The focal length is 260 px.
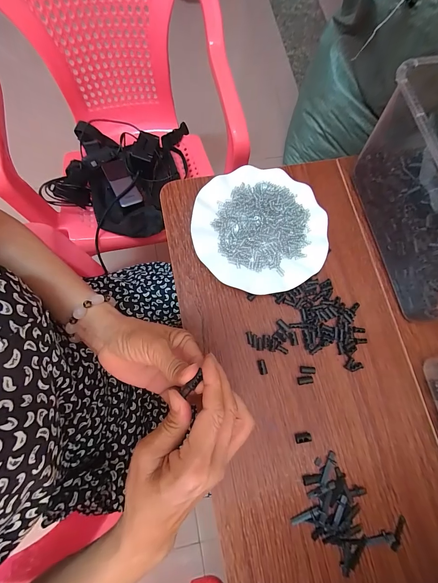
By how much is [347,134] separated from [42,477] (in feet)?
3.456

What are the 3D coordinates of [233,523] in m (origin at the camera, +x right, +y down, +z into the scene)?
(0.016, 0.266, 0.300)

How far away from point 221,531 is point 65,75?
0.835 meters

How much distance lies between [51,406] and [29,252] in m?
0.177

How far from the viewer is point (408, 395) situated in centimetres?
34.4

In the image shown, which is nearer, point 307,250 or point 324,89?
point 307,250

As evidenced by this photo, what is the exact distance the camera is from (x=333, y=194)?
416mm

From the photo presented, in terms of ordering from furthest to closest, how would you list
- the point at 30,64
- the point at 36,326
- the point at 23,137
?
the point at 23,137
the point at 30,64
the point at 36,326

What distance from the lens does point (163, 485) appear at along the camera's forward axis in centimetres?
18.9

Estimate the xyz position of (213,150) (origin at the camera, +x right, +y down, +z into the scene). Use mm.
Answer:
(-23, -571, 1058)

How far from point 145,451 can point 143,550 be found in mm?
73

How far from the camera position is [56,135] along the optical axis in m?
0.623

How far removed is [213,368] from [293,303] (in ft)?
0.586

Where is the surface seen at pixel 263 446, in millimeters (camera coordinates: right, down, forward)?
(55, 191, 322)

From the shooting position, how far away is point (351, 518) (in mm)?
300

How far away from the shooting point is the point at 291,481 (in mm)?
313

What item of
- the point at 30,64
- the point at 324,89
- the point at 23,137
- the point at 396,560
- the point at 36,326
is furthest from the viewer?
the point at 324,89

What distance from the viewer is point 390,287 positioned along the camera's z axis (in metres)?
0.377

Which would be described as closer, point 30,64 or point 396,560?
point 396,560

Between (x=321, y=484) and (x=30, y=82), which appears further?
(x=30, y=82)

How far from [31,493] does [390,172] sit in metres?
0.548

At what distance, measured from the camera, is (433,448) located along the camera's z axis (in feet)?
1.073

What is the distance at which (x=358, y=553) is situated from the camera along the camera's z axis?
0.293m
